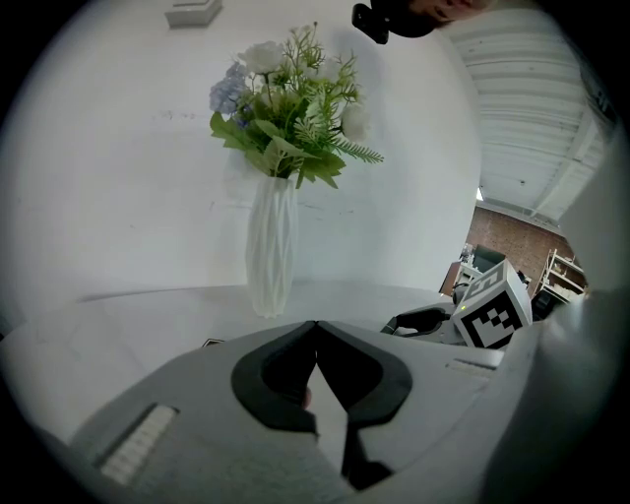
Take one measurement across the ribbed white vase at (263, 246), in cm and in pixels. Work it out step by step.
Real span ≈ 6.4 cm
Endpoints: (246, 245), (295, 250)
Span in pixels = √((295 - 246)² + (250 - 245)²) = 49 px
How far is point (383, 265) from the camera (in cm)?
48.6
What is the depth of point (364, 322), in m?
0.254
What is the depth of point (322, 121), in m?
0.103
